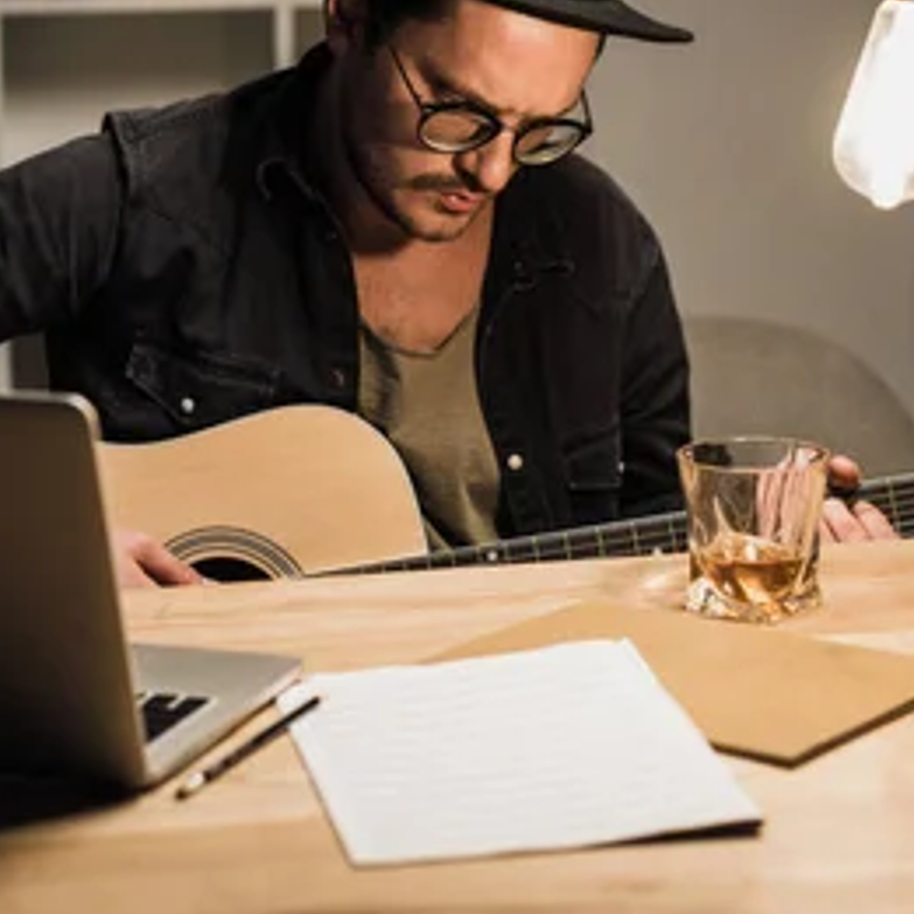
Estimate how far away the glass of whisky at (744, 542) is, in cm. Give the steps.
Opposite edges: (753, 438), (753, 622)
True size across the line of sight ≈ 12.1 cm
Size in pixels = 622 - 438 = 184 px
Focal length ≈ 2520 px
Depth = focal length * true size / size in pixels = 2520 * 12.1 / 184 = 165.7 cm
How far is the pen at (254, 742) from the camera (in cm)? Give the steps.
Opposite edges: (174, 797), (316, 688)
True size across the line of sight ≈ 9.7 cm
Size in pixels = sqrt((316 - 174)^2 + (797 - 688)^2) = 179 px
Depth = focal length * true size / size in pixels = 2520 * 9.7 / 179 = 136.6 cm
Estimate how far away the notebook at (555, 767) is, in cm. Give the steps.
Opposite edges: (310, 782), (700, 732)
True size across the line of sight ≈ 21.1 cm
Size in pixels = sqrt((700 - 310)^2 + (782 - 732)^2) = 393 px
Depth = focal length * true size / size in pixels = 2520 * 21.1 / 393 = 135.3 cm
